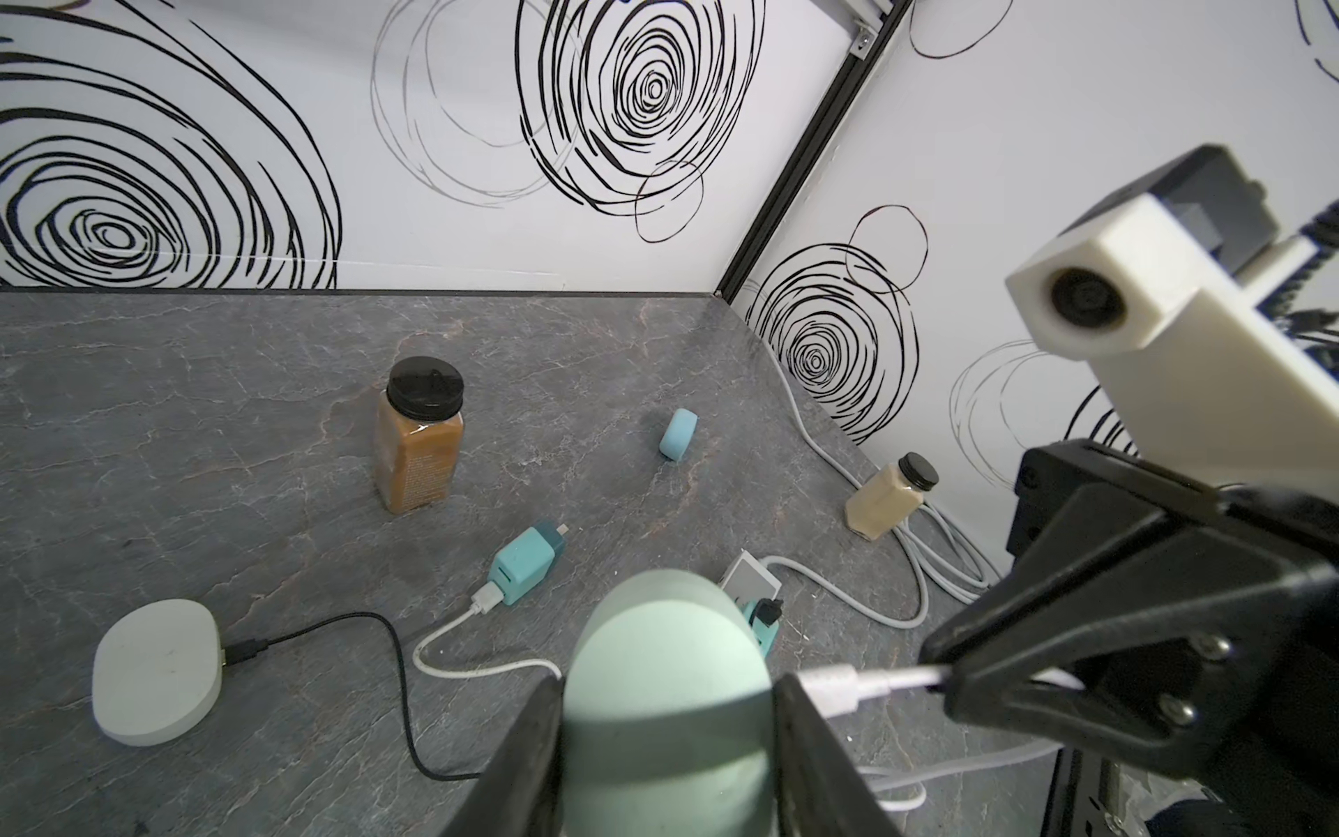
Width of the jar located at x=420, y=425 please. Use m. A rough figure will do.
0.06m
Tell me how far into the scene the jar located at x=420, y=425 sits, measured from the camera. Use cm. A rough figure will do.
29cm
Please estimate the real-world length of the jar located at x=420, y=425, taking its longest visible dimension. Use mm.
105mm
